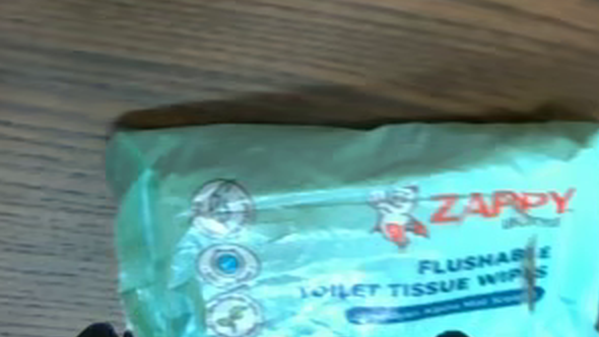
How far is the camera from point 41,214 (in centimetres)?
16.1

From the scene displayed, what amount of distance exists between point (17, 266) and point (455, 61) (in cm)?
12.0

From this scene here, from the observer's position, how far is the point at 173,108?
0.154m

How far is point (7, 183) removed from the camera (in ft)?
0.512

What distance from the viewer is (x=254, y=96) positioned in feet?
0.510

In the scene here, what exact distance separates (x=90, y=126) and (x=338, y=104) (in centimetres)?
5.9

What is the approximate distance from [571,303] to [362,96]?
73 millimetres

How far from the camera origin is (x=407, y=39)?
0.154m

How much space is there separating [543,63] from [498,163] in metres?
0.032

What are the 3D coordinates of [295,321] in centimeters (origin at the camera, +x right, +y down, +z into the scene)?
(-0.1, 3.5, 15.5)

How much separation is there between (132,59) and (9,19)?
0.027m

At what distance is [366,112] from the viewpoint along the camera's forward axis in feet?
0.529

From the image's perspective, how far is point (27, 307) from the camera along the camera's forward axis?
173mm

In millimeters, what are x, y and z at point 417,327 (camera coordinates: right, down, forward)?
(28, 37, 159)

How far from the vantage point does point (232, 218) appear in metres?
0.145

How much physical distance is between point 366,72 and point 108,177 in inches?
2.62

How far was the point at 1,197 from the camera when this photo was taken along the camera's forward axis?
15.8 cm

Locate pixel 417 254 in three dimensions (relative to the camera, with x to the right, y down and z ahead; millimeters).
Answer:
(27, 20, 153)
